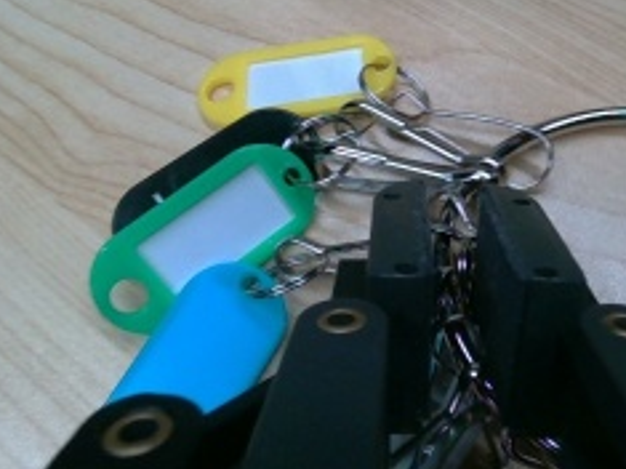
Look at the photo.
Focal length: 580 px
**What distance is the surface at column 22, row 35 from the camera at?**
Around 16.5 cm

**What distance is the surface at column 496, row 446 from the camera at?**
Around 8.4 cm

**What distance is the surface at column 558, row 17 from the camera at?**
Around 13.7 cm

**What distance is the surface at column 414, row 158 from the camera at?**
Around 12.8 cm

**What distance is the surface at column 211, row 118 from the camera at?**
Around 14.0 cm

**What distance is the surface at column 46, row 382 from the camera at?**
Around 12.2 cm

